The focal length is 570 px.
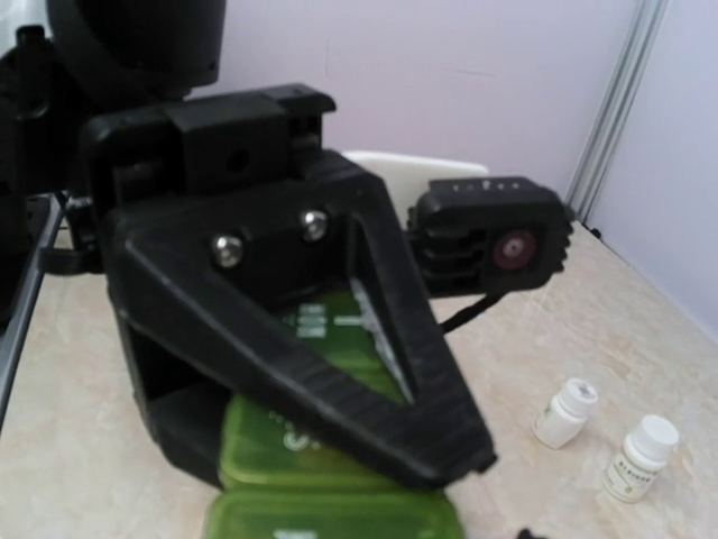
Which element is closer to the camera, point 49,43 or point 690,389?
point 49,43

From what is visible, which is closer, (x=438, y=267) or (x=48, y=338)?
(x=438, y=267)

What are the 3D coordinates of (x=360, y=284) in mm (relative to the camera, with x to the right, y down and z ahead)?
(2, 3, 132)

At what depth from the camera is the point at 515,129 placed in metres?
0.800

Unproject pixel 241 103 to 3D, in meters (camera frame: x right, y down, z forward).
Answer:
(-0.026, -0.039, 0.131)

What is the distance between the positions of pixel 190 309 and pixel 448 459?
5.3 centimetres

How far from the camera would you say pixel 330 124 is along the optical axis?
28.12 inches

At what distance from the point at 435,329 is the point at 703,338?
642mm

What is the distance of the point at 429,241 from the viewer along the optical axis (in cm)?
17.1

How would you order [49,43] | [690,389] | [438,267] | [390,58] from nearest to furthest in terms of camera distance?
[438,267]
[49,43]
[690,389]
[390,58]

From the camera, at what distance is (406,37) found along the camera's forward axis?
0.681m

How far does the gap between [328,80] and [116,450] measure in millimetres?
511

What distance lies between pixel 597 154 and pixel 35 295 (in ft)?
2.579

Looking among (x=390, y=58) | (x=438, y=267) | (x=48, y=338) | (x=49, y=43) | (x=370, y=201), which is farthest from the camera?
(x=390, y=58)

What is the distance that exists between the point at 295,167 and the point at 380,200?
0.080ft

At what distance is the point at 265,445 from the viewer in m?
0.096

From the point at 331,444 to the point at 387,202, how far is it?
61 mm

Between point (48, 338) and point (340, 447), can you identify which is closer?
point (340, 447)

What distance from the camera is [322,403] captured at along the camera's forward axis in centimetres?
9.3

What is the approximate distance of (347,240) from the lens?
0.131m

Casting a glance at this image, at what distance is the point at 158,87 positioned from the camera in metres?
0.178

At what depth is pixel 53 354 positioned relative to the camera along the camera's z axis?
0.371m

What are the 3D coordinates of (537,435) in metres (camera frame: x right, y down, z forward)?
(0.137, 0.123, 0.407)
